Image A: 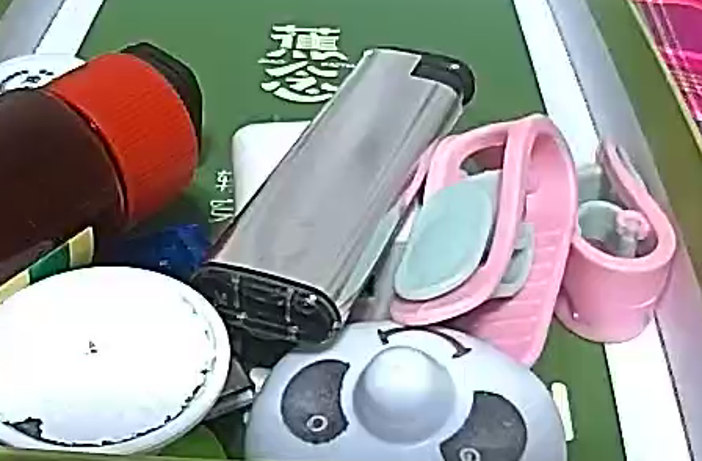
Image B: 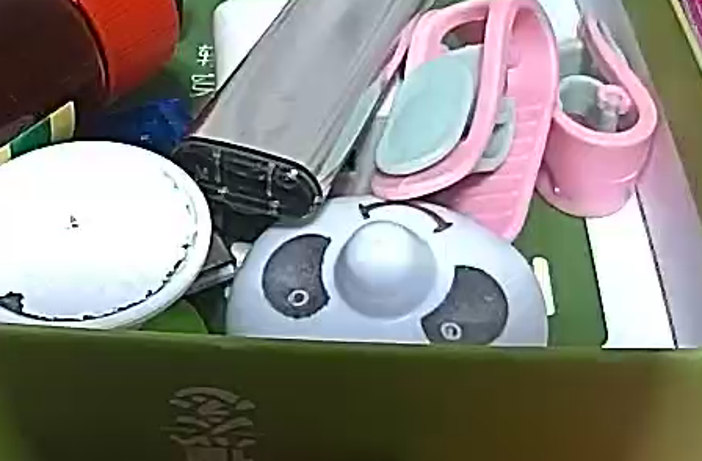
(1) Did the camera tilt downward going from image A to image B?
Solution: yes
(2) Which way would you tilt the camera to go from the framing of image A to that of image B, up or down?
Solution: down
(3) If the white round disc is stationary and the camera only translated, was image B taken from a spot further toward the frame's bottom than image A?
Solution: yes
